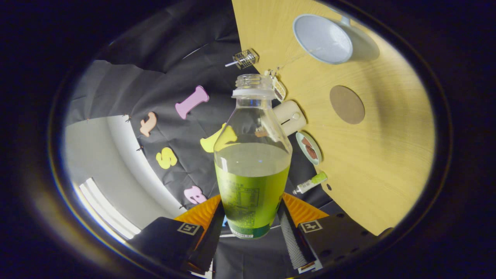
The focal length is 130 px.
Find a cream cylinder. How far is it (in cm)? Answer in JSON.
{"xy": [290, 116], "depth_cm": 41.4}
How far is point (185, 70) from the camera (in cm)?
70.6
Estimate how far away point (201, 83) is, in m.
0.732
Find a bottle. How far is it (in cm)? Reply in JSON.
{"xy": [252, 162], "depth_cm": 7.1}
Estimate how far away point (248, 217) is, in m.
0.083
